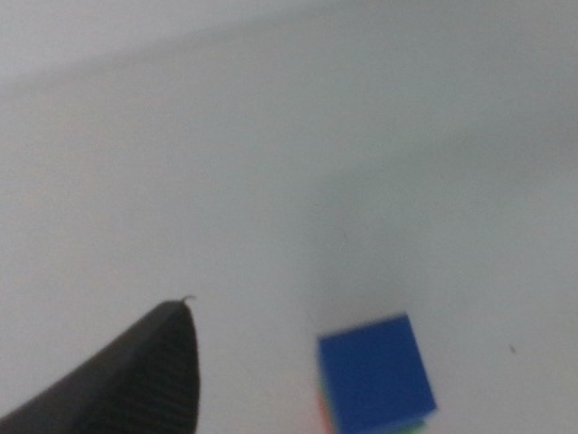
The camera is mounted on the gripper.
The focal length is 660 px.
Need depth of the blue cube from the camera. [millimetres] 326
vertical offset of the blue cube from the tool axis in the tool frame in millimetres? down by 139
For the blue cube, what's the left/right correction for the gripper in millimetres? left by 4
